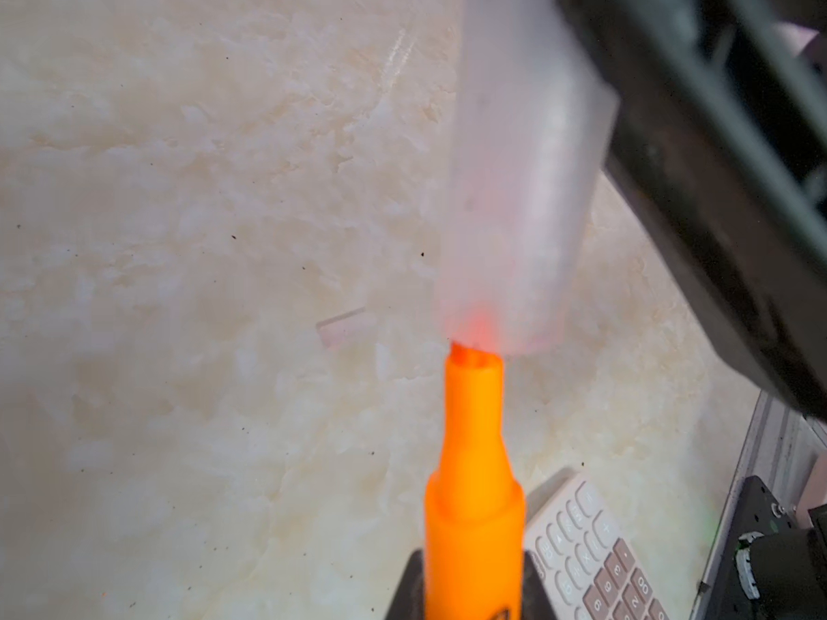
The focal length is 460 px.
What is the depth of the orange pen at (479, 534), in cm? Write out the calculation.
Actual span ≈ 1.4 cm
Edge pixels: (425, 534), (523, 535)
Span in the image = √((523 − 425)² + (535 − 534)²) = 98 px
Depth = focal length × actual span / span in the image = 460 × 1.4 / 98 = 6.6 cm
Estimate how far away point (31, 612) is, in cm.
17.6
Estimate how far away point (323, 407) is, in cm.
27.2
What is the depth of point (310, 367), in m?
0.279
